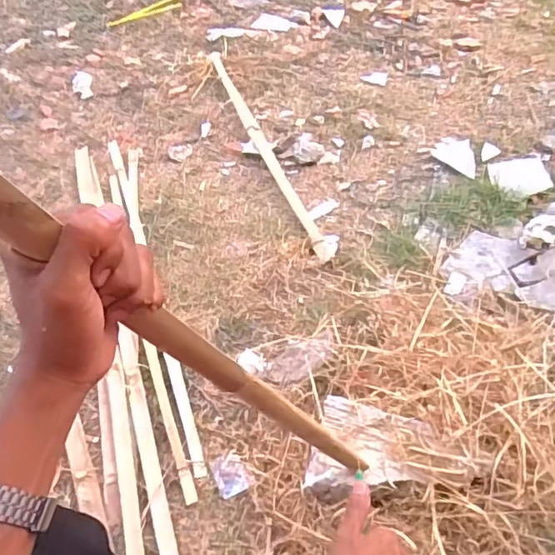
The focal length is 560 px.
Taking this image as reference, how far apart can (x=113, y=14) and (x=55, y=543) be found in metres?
1.729

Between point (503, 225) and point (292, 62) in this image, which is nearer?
point (503, 225)

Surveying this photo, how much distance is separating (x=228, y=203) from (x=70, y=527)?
2.830ft

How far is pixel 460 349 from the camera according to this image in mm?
811

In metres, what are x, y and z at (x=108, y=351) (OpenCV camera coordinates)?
(-0.099, 0.043, 0.329)

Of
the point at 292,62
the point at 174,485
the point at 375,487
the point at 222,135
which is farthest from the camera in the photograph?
the point at 292,62

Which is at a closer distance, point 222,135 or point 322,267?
point 322,267

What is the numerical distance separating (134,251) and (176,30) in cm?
154.2

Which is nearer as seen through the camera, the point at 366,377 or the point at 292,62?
the point at 366,377

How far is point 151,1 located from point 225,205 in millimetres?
992

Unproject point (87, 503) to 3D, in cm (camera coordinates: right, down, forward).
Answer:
(-26.7, 31.8, 78.9)

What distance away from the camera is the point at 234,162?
127.0 centimetres

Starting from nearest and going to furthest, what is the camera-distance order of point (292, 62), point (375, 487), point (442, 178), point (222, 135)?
point (375, 487) → point (442, 178) → point (222, 135) → point (292, 62)

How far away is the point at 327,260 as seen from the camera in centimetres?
102.9

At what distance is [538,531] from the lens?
27.09 inches

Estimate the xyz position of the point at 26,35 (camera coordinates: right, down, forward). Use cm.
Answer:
(-74.9, -72.2, 167.1)

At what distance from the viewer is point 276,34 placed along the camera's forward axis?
5.173 ft

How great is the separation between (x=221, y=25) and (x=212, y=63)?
243 mm

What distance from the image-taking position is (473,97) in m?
1.325

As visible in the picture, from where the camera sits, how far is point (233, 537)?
0.735 metres

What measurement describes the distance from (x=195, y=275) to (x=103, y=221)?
29.88 inches

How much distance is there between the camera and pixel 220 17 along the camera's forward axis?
1.692 meters

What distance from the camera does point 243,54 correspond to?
4.971 feet
